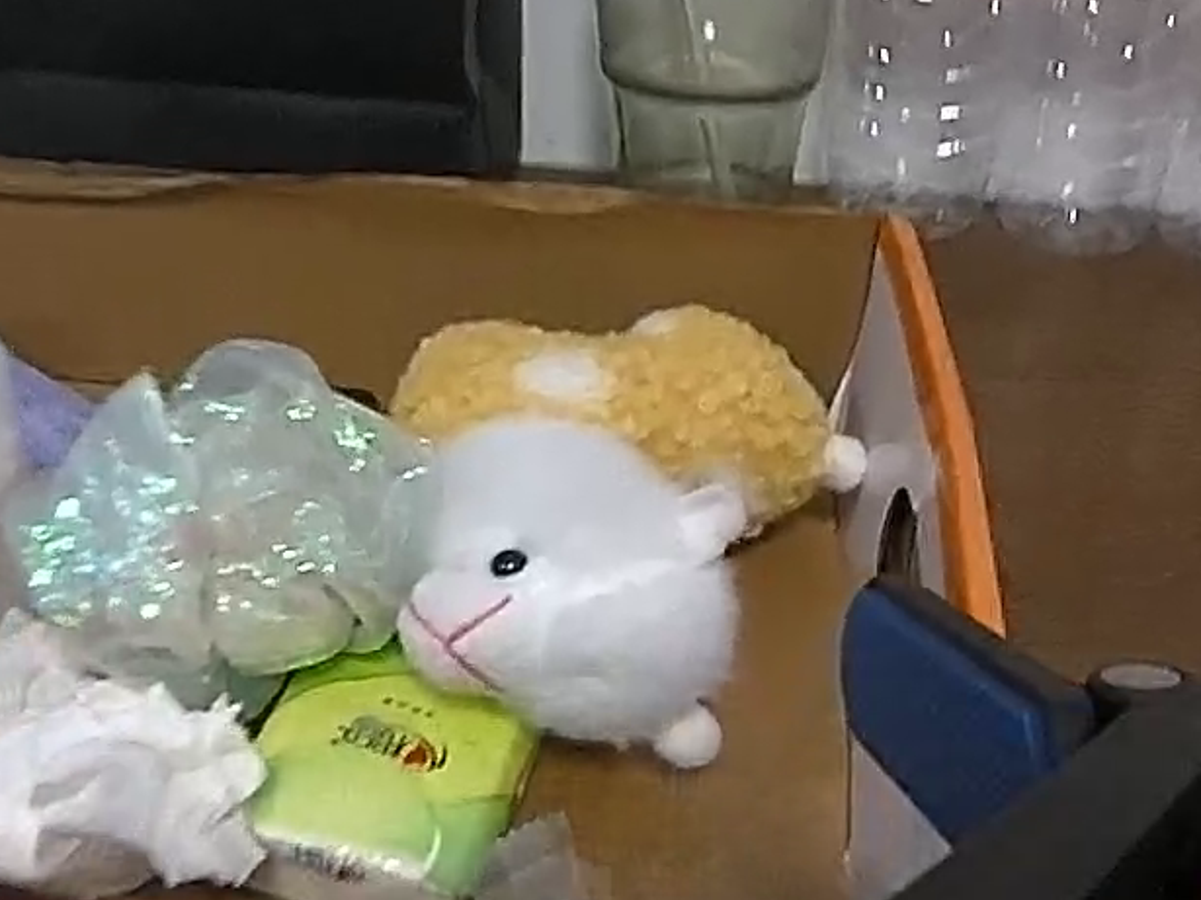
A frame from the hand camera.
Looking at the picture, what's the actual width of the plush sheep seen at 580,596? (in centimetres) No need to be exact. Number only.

6

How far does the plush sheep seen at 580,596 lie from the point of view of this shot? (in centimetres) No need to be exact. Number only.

25

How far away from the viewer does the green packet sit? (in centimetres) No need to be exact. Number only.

25

